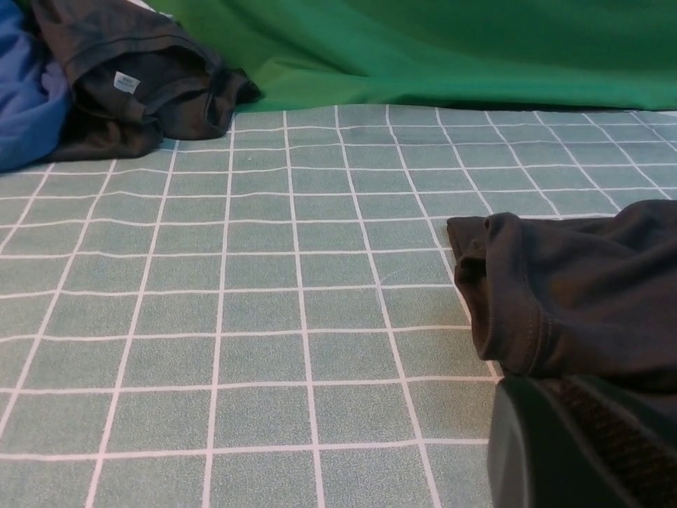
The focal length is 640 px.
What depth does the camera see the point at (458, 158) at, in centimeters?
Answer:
54.9
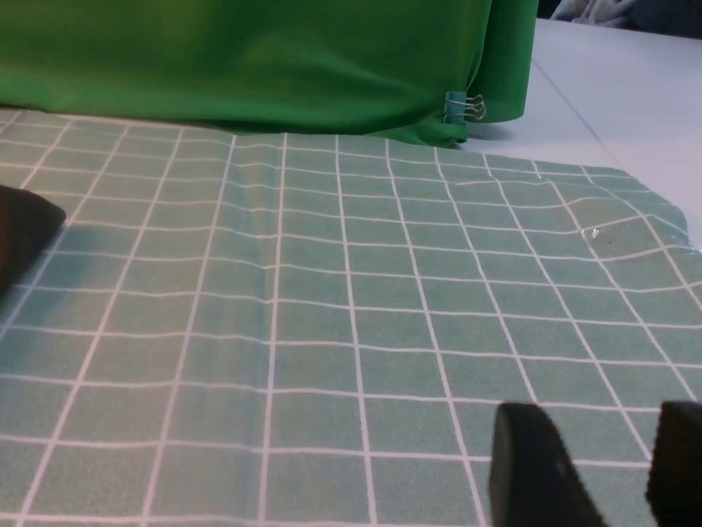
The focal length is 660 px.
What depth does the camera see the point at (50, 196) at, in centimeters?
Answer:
50.1
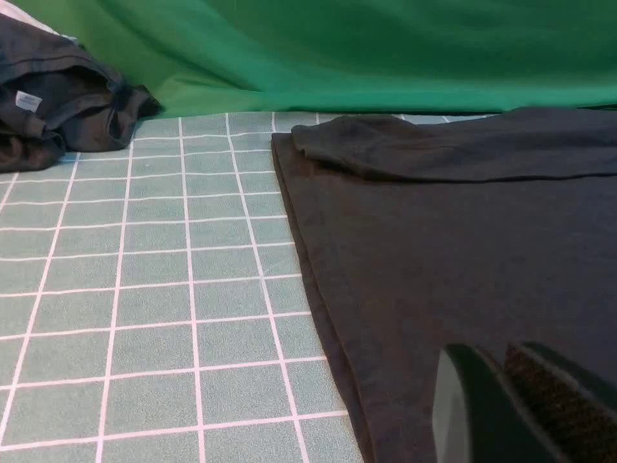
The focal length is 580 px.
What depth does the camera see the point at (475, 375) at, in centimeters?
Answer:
10.0
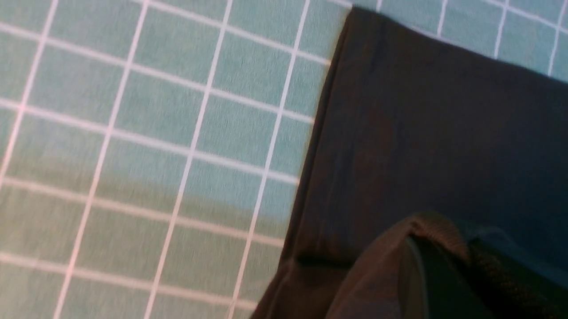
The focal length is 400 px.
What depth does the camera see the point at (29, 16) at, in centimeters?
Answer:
22.4
